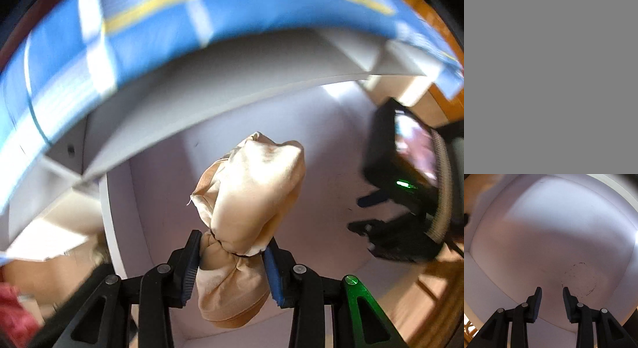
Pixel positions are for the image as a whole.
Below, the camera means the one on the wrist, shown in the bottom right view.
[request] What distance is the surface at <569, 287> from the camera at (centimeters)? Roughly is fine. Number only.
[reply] 15
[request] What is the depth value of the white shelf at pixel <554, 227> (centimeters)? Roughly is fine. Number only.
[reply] 15
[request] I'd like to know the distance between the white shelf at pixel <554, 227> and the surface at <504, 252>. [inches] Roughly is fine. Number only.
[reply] 5
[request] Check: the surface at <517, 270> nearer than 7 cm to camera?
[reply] Nope
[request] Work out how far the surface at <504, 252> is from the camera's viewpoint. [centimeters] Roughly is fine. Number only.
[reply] 16
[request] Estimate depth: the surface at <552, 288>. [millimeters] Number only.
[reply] 152
